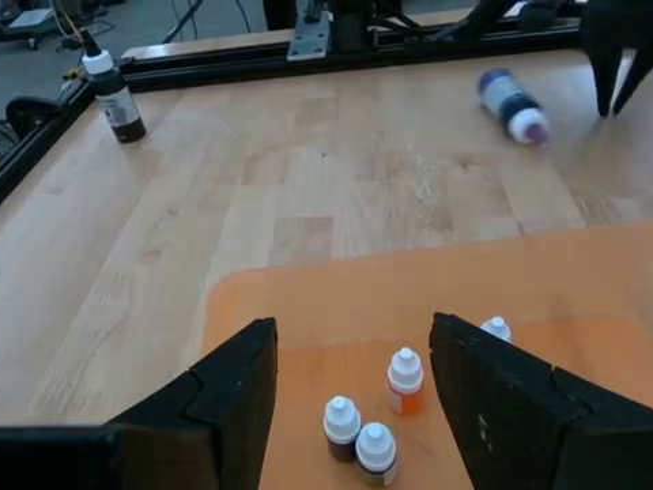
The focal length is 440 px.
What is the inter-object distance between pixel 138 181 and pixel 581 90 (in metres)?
0.465

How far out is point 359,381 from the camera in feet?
0.846

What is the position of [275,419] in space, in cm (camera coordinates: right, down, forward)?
(-2.9, 9.9, 24.6)

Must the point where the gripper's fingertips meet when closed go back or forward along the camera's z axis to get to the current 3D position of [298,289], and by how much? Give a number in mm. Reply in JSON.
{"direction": "forward", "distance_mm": 133}

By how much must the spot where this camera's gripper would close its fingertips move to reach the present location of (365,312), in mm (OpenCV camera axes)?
(16, 19, 149)

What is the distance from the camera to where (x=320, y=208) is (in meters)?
0.376

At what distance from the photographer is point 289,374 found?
0.266 metres

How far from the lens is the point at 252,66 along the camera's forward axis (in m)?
0.574

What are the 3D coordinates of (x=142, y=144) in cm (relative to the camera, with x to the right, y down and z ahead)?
(-21.0, -11.4, 49.4)

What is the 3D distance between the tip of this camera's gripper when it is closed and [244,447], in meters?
0.044

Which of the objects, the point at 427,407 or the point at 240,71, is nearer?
the point at 427,407

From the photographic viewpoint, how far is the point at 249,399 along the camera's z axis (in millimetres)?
75

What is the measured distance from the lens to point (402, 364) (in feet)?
0.725

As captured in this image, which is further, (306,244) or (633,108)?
(633,108)

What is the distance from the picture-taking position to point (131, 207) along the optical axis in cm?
40.9

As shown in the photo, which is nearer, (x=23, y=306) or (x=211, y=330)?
(x=211, y=330)

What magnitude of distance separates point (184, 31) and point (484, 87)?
11.371 feet

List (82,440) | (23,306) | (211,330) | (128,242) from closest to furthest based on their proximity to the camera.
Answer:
(82,440) → (211,330) → (23,306) → (128,242)

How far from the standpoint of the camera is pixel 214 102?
54.6cm

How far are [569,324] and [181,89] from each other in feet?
1.754

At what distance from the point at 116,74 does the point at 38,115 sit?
0.163 metres

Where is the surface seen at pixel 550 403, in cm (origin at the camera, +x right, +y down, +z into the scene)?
(3.2, 2.2, 6.3)

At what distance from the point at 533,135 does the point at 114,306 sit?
0.382 m

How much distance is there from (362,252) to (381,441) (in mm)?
162

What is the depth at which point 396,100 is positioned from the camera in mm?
496

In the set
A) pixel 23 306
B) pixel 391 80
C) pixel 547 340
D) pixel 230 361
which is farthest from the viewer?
pixel 391 80

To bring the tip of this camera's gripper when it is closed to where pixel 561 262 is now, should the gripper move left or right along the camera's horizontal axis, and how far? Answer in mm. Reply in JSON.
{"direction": "right", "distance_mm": 118}
